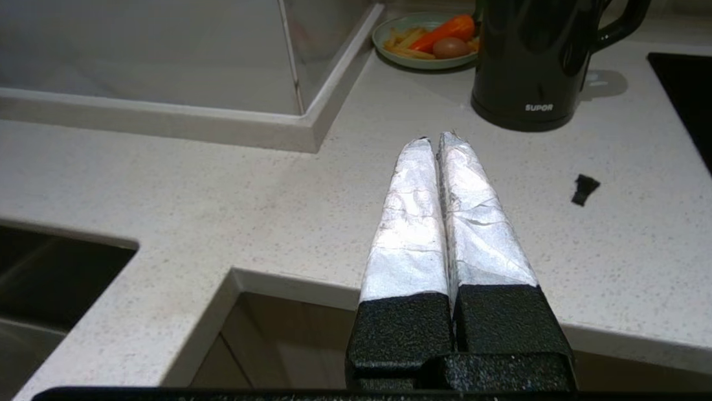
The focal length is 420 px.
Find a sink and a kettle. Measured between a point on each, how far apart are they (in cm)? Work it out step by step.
Sink: pixel (33, 271), depth ≈ 47.7 cm
Kettle: pixel (539, 32), depth ≈ 46.2 cm
Offset in the image plane ≈ 63.2 cm
Depth offset = 47.7 − 46.2 = 1.5 cm
Straight-line distance = √(offset in the image plane² + depth offset²) = √(63.2² + 1.5²) = 63.2 cm
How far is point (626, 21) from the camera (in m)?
0.51
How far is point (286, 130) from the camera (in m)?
0.50
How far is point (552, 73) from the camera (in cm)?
49.0
